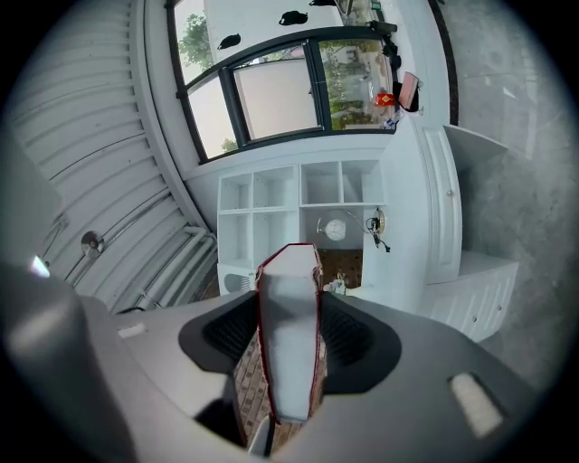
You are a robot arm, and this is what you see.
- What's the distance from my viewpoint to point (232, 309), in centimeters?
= 7.5
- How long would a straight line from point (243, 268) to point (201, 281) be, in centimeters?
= 103.1
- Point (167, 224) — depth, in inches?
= 55.4
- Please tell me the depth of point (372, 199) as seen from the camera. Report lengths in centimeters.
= 88.2
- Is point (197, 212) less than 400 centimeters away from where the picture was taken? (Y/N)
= Y
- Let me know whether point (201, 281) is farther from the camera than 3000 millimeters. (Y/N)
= N
